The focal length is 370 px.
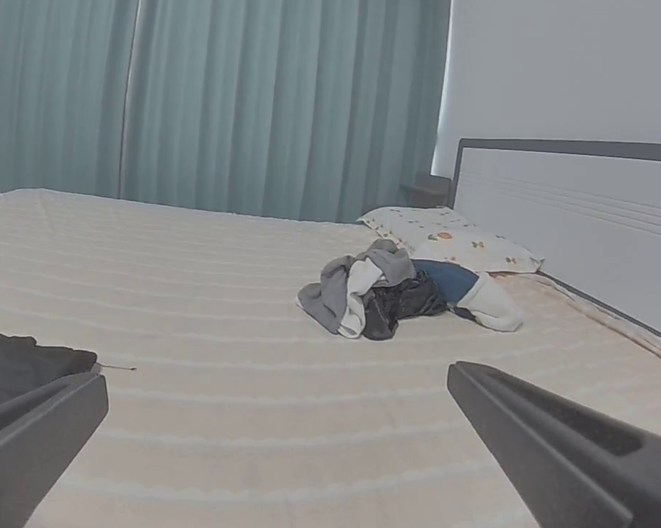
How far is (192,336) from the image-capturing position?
59.4 centimetres

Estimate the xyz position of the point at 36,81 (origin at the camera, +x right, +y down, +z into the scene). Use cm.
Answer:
(-156.8, -93.1, 145.3)

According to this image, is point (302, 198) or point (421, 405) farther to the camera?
point (302, 198)

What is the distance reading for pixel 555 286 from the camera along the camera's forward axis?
42.19 inches

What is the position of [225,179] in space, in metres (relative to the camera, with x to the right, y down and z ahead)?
(-0.539, -0.426, 1.839)

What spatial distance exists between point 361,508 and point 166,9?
2077 mm

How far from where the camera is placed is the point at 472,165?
1.60 meters

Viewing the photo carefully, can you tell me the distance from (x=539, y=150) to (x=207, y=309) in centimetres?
117.7

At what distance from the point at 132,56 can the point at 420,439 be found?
6.527 feet

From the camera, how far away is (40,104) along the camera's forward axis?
1.50m

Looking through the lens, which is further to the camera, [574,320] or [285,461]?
[574,320]

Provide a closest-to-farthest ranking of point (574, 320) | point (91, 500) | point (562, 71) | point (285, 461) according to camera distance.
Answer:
1. point (91, 500)
2. point (285, 461)
3. point (574, 320)
4. point (562, 71)

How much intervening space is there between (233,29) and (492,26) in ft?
4.11

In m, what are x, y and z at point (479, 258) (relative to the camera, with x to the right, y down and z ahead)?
(0.463, -0.008, 1.153)

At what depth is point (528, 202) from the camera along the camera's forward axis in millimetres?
1246

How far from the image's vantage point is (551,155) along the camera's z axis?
1138 mm

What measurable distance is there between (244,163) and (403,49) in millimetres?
1049

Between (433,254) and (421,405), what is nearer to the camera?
(421,405)

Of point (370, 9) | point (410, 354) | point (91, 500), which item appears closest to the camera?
point (91, 500)

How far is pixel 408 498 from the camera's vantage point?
37.0cm

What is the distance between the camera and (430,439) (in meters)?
0.46

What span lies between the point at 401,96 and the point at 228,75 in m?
0.93

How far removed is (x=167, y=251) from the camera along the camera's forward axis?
962 millimetres
